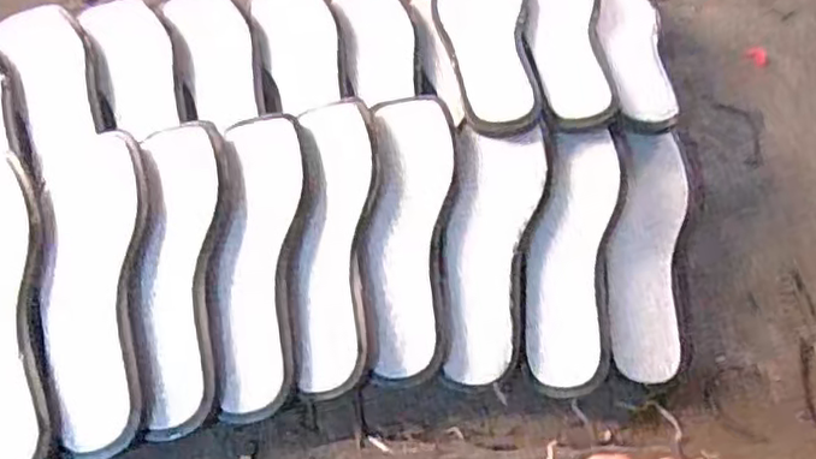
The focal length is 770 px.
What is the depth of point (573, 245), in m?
0.62
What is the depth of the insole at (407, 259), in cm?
62.3
